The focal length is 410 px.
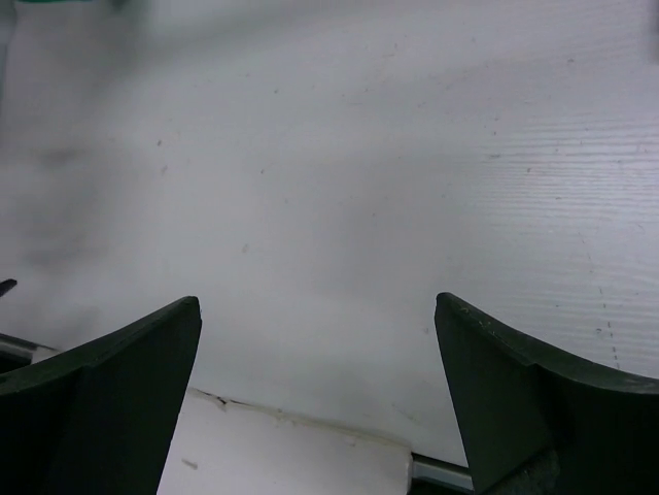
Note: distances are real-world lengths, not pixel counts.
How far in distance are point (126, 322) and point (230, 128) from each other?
199 mm

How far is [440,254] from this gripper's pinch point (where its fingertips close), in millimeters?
123

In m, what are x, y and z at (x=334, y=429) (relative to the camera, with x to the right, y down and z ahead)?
(0.002, 0.117, 0.266)

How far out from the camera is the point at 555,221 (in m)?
0.22

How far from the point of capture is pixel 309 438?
0.896 feet

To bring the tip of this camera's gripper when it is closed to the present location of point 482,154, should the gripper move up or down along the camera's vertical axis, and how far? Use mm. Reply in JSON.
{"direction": "up", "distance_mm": 76}

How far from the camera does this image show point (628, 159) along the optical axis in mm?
208

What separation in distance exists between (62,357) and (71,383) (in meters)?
0.02

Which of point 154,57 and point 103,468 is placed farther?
point 154,57

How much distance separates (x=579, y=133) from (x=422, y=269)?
0.11 m

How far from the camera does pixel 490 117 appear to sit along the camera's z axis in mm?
242

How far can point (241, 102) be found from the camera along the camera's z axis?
0.33 metres

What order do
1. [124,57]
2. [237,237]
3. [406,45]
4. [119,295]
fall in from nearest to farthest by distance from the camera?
1. [406,45]
2. [237,237]
3. [119,295]
4. [124,57]

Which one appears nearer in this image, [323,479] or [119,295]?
[323,479]

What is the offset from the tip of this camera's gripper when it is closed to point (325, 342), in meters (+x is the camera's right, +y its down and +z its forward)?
(0.001, 0.043, 0.127)

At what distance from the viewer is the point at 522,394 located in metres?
0.08

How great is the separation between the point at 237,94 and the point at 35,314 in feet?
1.08

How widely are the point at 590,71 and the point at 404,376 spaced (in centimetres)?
20.3

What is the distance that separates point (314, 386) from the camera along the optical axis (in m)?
0.28

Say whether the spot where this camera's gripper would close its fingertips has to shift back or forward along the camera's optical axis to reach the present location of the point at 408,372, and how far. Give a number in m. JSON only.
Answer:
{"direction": "forward", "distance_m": 0.100}

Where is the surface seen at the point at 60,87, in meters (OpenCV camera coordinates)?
(-0.309, -0.186, 0.458)

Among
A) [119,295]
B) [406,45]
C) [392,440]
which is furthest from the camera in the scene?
[119,295]

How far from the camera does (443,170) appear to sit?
0.825 ft

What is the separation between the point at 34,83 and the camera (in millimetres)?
485

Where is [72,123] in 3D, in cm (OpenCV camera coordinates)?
(-28.3, -13.9, 43.9)

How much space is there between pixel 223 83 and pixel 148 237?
0.497 feet
